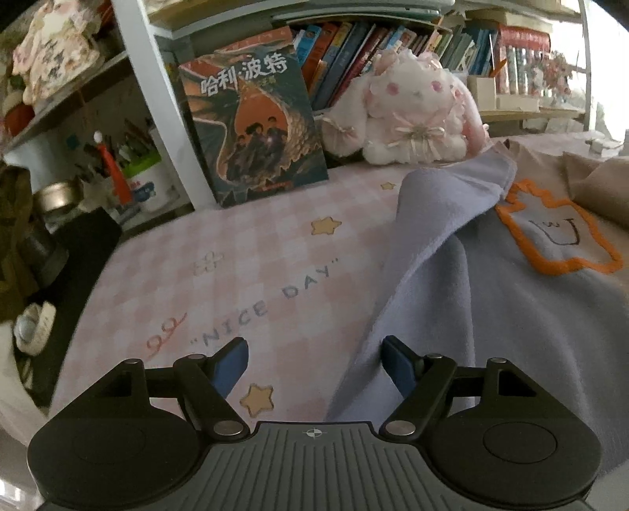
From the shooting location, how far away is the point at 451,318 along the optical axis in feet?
0.59

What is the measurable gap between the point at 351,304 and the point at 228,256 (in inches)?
6.31

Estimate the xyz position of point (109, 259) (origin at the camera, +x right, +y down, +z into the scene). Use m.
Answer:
(-0.344, -0.020, 0.404)

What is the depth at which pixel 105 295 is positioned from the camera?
0.33 meters

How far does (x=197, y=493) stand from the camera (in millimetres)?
38

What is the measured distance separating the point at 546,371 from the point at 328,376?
149 millimetres

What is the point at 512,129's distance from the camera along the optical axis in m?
0.45

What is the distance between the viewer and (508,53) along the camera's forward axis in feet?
1.28

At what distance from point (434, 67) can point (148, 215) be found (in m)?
0.54

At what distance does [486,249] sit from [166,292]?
33.0 cm

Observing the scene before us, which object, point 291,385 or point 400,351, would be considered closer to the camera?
point 400,351

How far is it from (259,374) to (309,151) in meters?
0.29

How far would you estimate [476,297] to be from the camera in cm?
19.6

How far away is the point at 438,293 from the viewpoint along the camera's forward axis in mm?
196

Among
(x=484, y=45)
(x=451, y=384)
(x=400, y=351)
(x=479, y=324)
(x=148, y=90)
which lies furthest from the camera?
(x=484, y=45)

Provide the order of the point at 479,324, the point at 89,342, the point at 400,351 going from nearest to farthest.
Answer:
the point at 400,351 → the point at 479,324 → the point at 89,342

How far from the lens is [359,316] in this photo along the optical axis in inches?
8.75

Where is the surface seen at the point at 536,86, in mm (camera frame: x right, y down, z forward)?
(492, -413, 416)

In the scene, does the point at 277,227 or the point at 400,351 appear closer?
the point at 400,351

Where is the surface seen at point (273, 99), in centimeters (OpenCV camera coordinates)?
(-5.5, -22.4, 33.5)

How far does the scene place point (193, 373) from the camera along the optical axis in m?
0.09

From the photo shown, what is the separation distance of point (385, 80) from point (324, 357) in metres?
0.35

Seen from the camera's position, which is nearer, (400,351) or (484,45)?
(400,351)
